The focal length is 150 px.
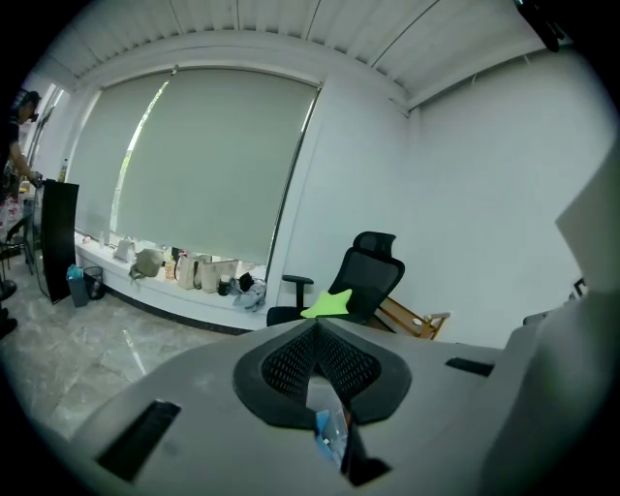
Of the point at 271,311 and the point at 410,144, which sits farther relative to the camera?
the point at 410,144

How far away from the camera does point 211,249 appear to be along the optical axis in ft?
3.700

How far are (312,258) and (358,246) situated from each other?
0.363m

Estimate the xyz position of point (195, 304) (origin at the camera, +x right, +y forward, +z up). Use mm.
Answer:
(-979, 960, -456)

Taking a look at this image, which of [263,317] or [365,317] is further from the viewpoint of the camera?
[263,317]

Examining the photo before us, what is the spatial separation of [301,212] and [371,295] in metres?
0.742

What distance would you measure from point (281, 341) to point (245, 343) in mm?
20

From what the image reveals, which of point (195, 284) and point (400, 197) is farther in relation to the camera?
point (400, 197)

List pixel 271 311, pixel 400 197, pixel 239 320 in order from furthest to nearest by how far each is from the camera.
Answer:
pixel 400 197 > pixel 239 320 > pixel 271 311

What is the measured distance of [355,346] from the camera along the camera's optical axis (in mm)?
69

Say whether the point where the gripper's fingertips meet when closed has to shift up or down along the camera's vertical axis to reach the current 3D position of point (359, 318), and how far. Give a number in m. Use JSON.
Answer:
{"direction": "down", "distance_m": 0.264}

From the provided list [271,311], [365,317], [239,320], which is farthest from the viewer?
[239,320]

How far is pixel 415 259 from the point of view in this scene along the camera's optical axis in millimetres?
1056

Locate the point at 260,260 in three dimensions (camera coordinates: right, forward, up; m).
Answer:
(-0.495, 1.275, -0.101)

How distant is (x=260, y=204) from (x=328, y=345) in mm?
1266

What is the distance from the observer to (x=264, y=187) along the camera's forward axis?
45.49 inches

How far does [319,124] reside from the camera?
0.982 m

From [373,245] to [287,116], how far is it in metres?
1.347

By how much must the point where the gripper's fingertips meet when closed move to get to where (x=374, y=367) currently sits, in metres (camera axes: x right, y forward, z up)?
(0.020, -0.055, -0.003)

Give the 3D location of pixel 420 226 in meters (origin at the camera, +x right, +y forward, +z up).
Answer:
(0.878, 1.054, 0.190)

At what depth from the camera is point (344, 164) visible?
1.077 meters

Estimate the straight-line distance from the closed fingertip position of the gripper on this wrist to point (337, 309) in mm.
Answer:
838

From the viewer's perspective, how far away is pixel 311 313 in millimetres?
936

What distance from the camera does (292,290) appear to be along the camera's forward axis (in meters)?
1.151

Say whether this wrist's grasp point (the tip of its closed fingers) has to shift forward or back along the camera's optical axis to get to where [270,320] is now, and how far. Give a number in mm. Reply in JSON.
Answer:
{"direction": "forward", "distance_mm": 757}

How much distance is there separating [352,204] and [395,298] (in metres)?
0.883

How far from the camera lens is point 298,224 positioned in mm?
1072
